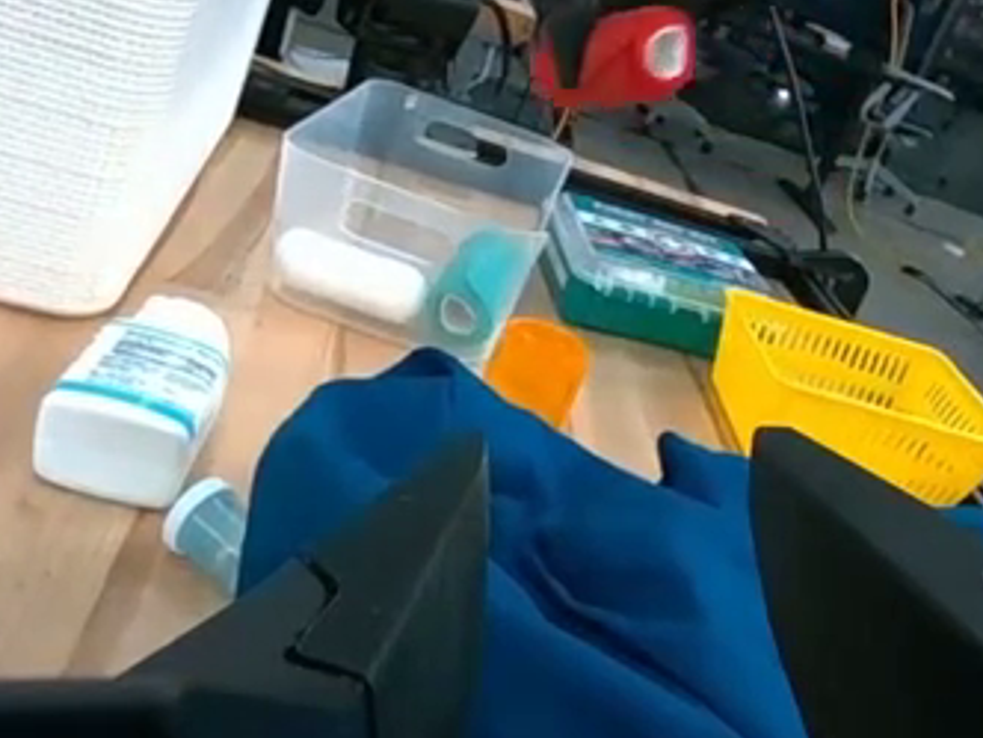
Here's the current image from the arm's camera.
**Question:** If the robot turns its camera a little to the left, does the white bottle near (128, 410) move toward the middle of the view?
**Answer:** yes

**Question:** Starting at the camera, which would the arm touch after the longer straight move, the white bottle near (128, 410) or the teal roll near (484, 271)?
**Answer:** the teal roll

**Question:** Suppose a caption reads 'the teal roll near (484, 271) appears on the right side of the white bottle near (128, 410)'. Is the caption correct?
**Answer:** yes

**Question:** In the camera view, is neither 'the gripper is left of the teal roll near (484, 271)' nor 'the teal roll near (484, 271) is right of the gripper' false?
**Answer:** no

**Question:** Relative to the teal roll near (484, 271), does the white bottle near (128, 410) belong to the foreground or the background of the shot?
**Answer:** the foreground

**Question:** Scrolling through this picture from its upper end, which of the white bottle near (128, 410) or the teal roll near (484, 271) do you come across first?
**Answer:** the teal roll

